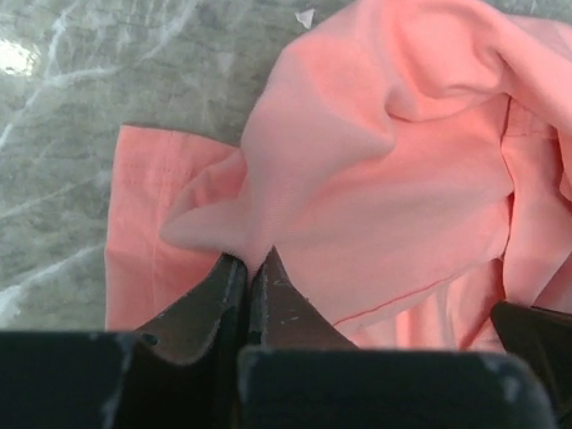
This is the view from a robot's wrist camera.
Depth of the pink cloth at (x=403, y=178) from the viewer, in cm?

25 cm

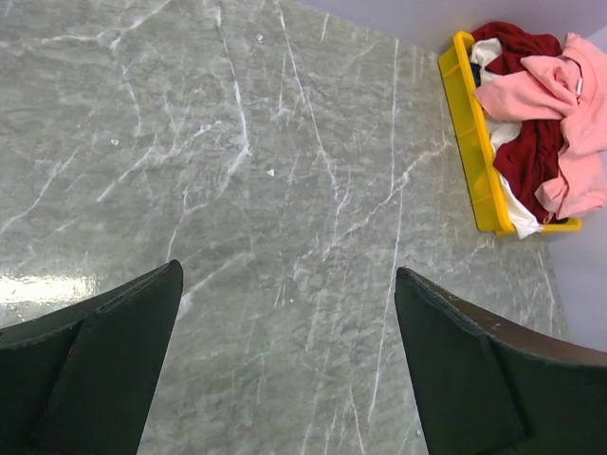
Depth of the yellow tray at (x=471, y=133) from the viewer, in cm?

64 cm

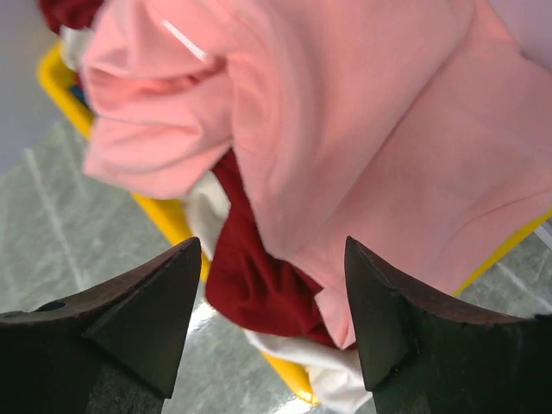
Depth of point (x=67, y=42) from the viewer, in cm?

26 cm

